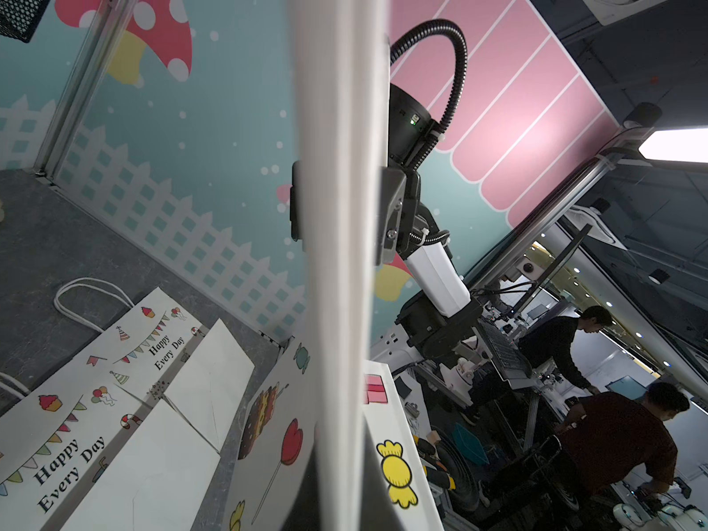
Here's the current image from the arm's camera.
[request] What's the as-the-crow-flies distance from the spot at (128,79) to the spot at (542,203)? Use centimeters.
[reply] 101.3 cm
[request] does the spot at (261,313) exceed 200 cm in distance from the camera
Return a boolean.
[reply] false
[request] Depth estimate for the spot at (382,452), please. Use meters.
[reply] 0.072 m
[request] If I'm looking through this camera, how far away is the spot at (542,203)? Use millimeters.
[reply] 760 mm
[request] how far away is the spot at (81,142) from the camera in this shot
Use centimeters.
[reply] 67.1 cm
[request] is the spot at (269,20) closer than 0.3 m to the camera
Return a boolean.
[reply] false
